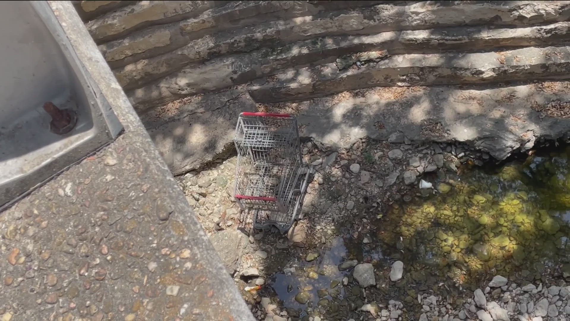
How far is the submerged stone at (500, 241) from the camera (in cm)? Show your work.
Opposite edges: (490, 241), (510, 241)
Actual span: about 15.2 cm
Span in pixels = 510 - 490 = 20 px
Focal length: about 400 px
Depth = focal length * actual span / span in pixels = 400 * 15.2 / 20 = 304.0 cm
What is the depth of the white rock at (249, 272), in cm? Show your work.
Opposite edges: (240, 272), (259, 272)
Actual span: about 15.3 cm
Span in pixels = 259 - 240 = 19 px
Depth = focal length * actual span / span in pixels = 400 * 15.3 / 19 = 322.1 cm
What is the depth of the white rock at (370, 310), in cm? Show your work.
Opposite edges: (360, 307), (377, 315)
Actual span: about 13.5 cm
Span in pixels = sqrt((377 - 360)^2 + (315 - 307)^2) = 19 px
Depth = focal length * actual span / span in pixels = 400 * 13.5 / 19 = 284.2 cm
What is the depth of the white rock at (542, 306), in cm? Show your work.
Opposite edges: (542, 298), (542, 316)
Actual span: about 12.6 cm
Span in pixels = 316 - 298 = 18 px
Depth = focal length * actual span / span in pixels = 400 * 12.6 / 18 = 280.0 cm
